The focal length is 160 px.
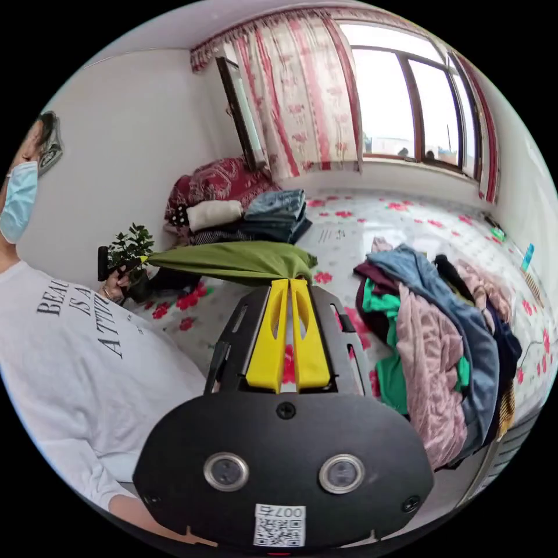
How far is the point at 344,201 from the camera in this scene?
59.67 inches

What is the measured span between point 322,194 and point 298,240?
1120 millimetres

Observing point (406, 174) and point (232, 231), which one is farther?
point (406, 174)

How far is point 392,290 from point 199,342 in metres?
0.815

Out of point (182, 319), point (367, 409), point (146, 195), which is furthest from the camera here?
point (146, 195)

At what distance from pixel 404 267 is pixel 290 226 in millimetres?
652

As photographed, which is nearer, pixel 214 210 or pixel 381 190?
pixel 214 210

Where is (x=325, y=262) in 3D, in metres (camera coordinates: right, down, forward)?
(0.259, -0.116, 0.867)

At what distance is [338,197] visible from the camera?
1627mm

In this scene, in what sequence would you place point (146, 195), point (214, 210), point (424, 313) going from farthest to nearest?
point (146, 195), point (214, 210), point (424, 313)

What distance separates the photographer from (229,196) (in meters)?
1.423

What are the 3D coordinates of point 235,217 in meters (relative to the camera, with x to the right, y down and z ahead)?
(-0.283, -0.429, 0.991)

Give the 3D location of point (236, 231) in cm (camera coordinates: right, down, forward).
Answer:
(-27.9, -34.3, 102.4)

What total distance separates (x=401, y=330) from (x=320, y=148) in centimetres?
195.6

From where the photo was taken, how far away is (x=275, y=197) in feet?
3.190

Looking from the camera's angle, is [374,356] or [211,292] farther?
[211,292]

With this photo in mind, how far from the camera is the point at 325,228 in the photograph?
1156mm

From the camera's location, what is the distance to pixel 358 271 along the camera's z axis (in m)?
0.729

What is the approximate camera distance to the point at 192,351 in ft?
2.021

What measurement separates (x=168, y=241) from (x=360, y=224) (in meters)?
1.863

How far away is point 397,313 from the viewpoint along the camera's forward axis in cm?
42.5

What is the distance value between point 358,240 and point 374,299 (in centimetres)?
56.3

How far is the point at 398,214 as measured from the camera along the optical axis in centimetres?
113.9
